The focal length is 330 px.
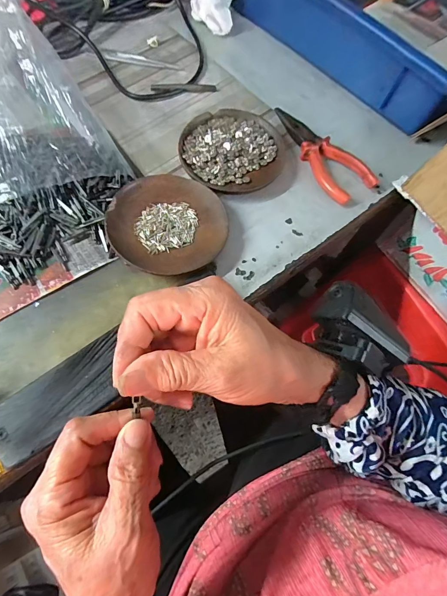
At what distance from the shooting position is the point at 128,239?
0.310 metres

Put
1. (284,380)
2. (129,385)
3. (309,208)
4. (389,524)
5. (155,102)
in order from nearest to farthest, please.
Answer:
(129,385), (284,380), (389,524), (309,208), (155,102)

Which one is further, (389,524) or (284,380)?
(389,524)

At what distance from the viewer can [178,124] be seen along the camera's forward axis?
1.318 feet

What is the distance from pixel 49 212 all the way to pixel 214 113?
0.218m

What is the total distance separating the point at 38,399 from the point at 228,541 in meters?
0.212

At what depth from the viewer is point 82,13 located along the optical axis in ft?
1.466

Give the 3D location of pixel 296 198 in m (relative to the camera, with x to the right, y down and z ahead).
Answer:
(0.077, -0.106, 0.371)

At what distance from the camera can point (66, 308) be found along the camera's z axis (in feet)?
0.942

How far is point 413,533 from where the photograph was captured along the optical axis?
0.667ft

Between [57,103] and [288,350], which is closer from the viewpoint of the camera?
[288,350]

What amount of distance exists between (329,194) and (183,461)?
730 mm

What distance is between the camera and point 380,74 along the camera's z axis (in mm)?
409

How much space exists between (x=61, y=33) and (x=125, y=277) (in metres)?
0.368

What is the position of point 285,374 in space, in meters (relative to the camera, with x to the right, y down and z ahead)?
(0.034, 0.043, 0.180)

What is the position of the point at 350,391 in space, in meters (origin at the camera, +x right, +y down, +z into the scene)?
(0.081, 0.061, 0.211)

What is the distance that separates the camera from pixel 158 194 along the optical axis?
1.117 feet

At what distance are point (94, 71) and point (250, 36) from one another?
8.62 inches

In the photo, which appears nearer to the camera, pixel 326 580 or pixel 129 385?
pixel 129 385

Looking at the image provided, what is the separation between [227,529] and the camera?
29.9cm

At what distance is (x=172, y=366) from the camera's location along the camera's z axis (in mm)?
163

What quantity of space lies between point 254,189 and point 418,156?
0.203 m

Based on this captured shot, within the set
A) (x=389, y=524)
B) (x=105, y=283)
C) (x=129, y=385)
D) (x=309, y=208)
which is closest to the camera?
(x=129, y=385)
